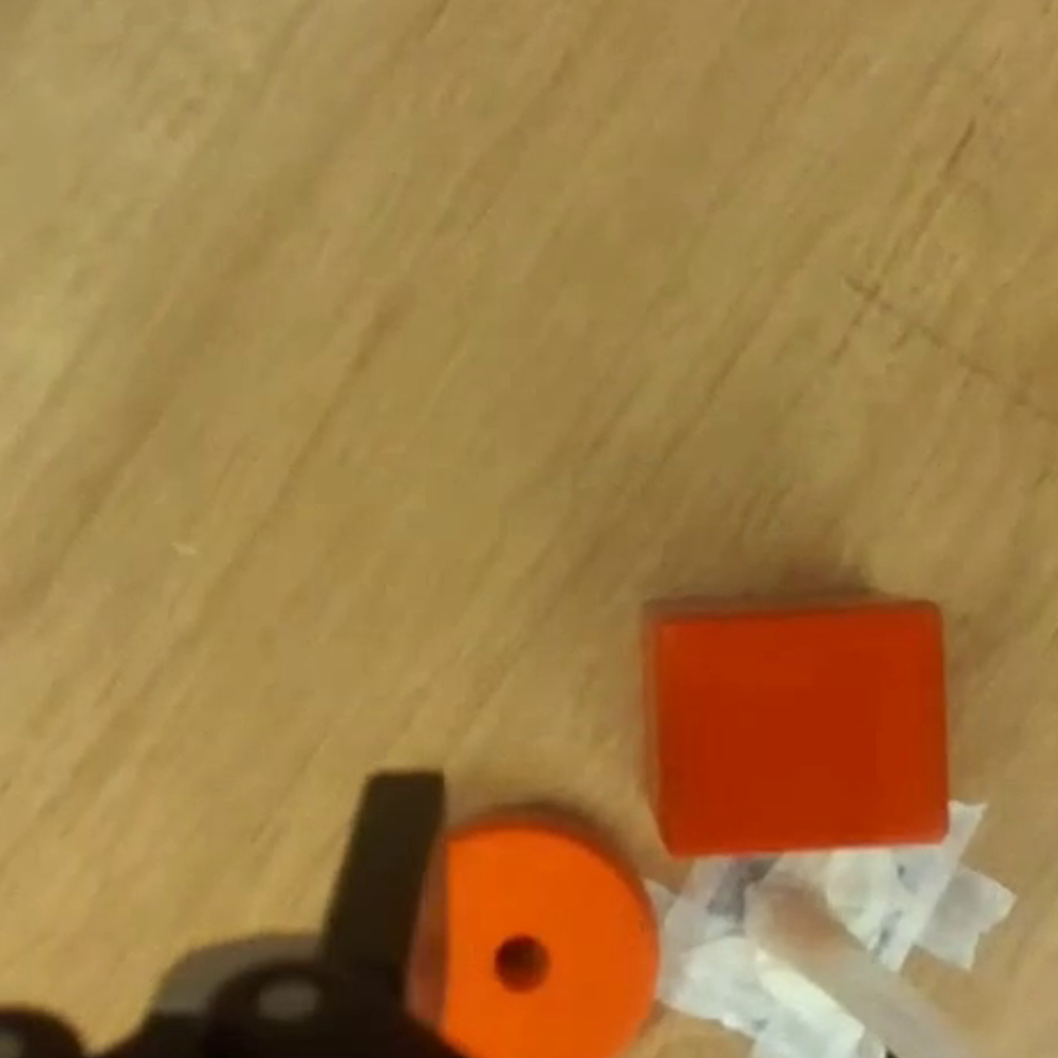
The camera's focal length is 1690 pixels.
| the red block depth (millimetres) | 190 |
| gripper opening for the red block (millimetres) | 34 |
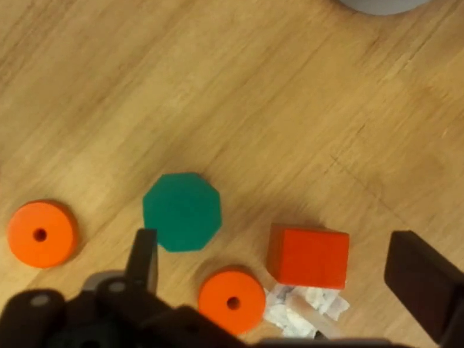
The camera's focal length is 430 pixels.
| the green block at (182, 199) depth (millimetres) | 199 |
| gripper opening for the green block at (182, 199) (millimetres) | 36 |
